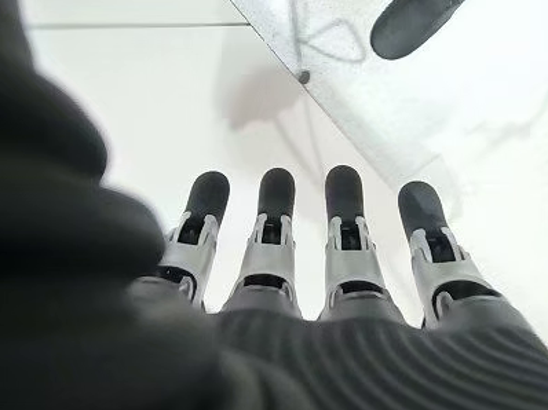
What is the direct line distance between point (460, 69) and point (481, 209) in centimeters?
Approx. 20.0 cm.

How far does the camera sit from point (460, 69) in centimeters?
Approx. 51.4 cm.

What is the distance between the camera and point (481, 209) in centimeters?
Approx. 58.1 cm.

